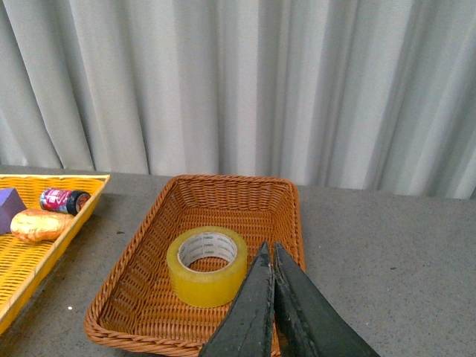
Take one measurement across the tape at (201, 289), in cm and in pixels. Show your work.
Actual span ≈ 11.6 cm
Opposite edges: (207, 226), (207, 306)
Span in pixels = 306 - 226 = 80 px
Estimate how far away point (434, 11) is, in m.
0.519
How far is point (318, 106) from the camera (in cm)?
60.9
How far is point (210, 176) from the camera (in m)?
0.592
